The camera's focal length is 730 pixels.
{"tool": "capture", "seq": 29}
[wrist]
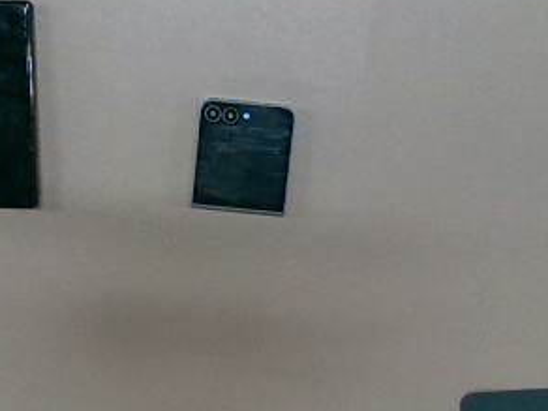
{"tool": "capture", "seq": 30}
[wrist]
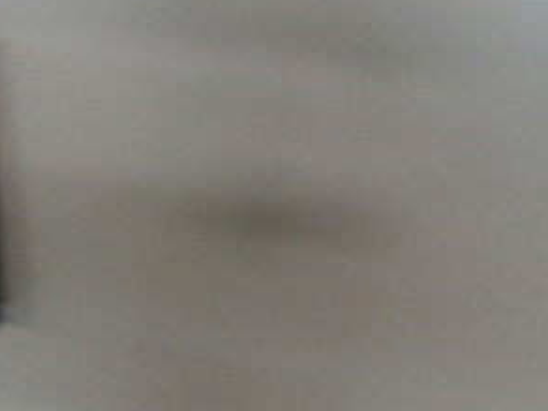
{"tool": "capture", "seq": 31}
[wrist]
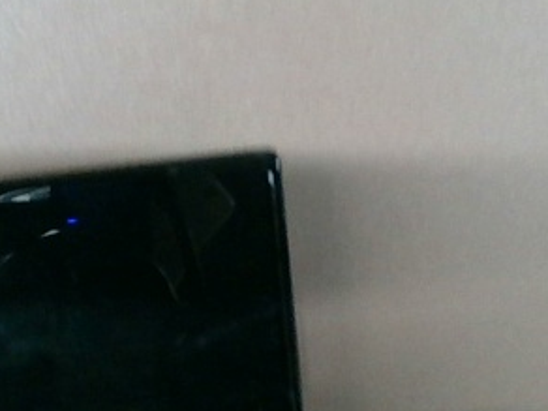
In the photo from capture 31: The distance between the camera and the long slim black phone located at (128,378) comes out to 141mm.
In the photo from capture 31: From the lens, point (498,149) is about 170mm away.
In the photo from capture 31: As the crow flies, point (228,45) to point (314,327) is 65mm.
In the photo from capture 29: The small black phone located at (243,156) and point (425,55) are 154mm apart.
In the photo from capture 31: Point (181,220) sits 139mm from the camera.
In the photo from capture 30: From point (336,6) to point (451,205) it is 105mm.
